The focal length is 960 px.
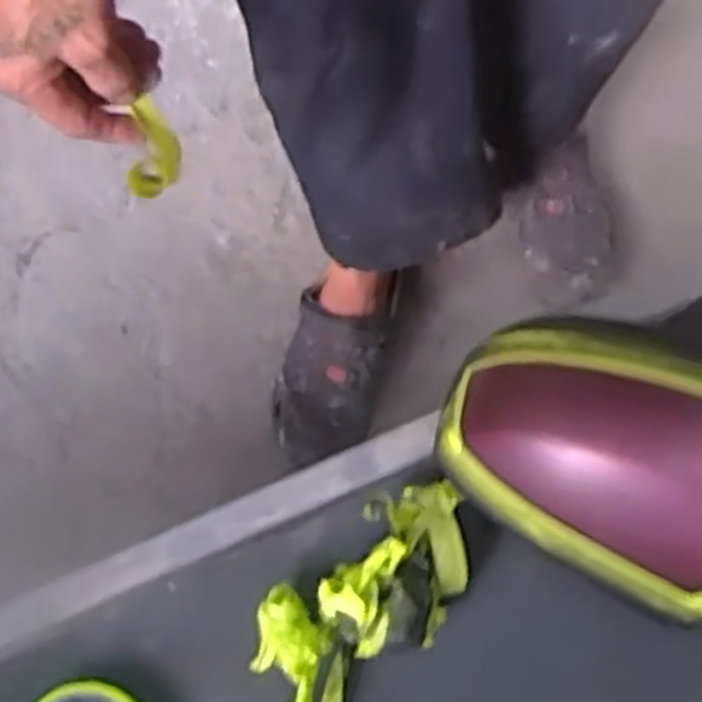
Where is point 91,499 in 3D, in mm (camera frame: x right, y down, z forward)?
(-266, 152, 979)

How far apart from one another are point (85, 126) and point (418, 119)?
29.7 centimetres

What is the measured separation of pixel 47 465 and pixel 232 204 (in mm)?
355

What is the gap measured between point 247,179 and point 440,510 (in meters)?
0.615

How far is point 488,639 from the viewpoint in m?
0.662

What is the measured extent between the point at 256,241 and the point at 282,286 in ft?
0.234

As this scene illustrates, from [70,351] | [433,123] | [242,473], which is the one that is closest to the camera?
[433,123]

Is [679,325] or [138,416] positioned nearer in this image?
[679,325]

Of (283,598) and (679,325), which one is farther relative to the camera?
(679,325)

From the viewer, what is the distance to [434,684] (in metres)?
0.654

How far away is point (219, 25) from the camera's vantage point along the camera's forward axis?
1.224 metres

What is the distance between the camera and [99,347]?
3.464 ft

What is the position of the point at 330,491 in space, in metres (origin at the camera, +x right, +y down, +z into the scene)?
(-0.014, 0.095, 0.648)

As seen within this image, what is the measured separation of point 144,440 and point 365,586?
49.3 cm

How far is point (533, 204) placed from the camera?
1.009m

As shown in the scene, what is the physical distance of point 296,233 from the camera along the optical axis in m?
1.076

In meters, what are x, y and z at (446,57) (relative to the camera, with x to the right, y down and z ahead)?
(0.069, -0.211, 0.701)

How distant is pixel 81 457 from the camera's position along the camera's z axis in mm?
1002

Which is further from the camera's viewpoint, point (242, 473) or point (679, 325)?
point (242, 473)

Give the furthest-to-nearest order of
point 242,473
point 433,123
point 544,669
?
point 242,473, point 433,123, point 544,669

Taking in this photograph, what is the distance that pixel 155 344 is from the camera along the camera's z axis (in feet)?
3.463

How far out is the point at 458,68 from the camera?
2.341 ft

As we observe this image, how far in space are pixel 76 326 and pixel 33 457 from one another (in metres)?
0.156
